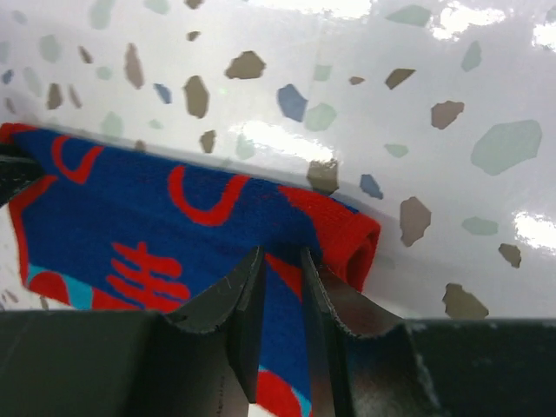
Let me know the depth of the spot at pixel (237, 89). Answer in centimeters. around 14.9 cm
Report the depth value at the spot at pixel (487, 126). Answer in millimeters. around 113 mm
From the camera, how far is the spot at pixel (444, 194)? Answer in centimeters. around 12.6 cm
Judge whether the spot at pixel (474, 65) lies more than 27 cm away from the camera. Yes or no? no
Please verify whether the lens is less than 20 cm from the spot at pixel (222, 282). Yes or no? yes
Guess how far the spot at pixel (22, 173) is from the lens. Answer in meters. around 0.209 m
